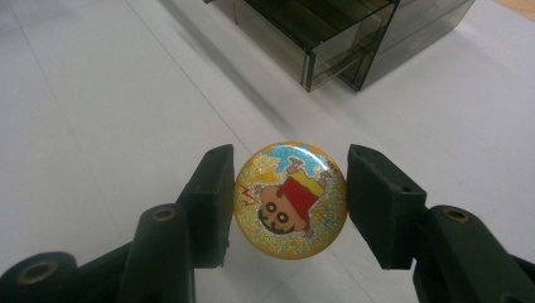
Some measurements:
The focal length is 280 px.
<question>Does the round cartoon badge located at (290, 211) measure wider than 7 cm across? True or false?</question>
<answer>False.</answer>
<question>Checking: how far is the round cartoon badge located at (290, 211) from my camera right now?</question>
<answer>Approx. 8.4 cm.</answer>
